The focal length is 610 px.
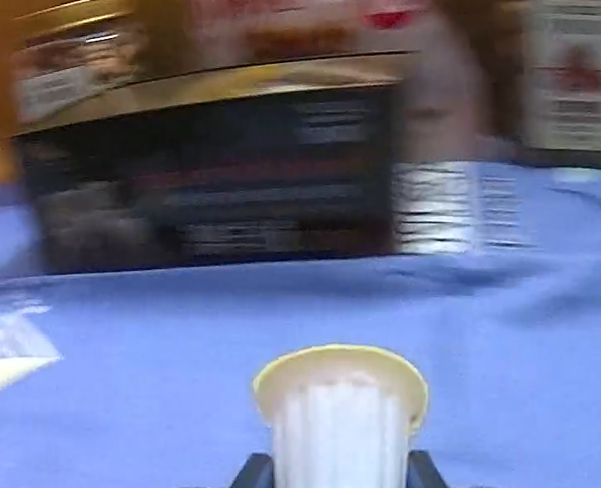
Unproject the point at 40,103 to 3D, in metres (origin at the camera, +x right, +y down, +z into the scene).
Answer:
(-0.190, -0.107, 0.416)

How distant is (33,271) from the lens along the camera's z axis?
1.067ft

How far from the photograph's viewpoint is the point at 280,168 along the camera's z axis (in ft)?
0.83

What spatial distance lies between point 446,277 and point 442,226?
7.0 centimetres

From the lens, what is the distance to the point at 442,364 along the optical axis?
0.634 ft

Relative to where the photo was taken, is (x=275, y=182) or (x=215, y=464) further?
(x=275, y=182)

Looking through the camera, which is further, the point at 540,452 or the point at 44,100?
the point at 44,100

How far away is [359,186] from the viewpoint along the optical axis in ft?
0.82

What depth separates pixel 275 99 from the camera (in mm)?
243

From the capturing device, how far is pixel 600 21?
0.31m

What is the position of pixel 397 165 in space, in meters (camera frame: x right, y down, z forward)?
(0.039, -0.032, 0.246)

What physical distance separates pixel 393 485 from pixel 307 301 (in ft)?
0.44

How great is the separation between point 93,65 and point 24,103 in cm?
6.2

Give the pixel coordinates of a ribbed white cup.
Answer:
[337,468]

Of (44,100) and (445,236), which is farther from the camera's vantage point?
(44,100)

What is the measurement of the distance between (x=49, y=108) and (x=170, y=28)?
11.9cm

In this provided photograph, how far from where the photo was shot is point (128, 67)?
0.44 metres

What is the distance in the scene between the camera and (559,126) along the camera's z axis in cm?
34.5
